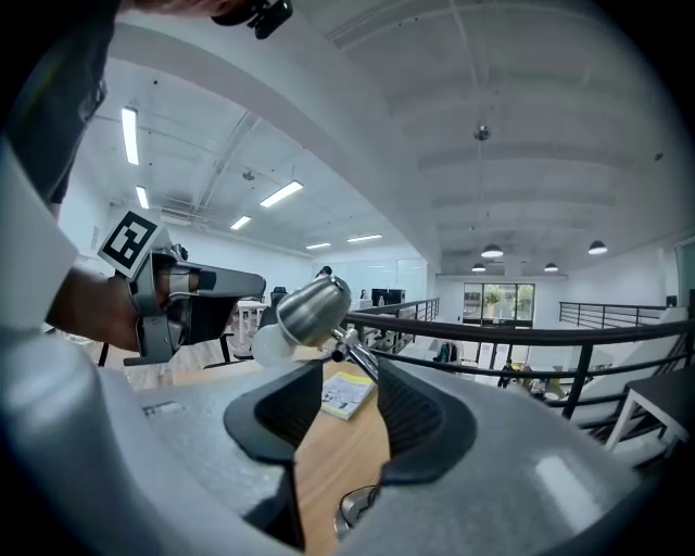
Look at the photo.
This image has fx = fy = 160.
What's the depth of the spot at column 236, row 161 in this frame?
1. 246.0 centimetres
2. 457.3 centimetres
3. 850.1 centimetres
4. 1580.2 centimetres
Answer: 1
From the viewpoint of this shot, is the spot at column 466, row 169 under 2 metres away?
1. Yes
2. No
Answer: 2
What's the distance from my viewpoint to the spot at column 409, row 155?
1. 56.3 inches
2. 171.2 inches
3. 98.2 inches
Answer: 3
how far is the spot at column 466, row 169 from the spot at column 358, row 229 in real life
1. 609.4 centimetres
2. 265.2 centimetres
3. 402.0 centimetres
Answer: 3
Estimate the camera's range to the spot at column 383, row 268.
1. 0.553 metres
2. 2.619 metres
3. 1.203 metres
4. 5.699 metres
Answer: 4
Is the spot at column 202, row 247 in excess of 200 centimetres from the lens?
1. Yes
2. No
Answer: 1
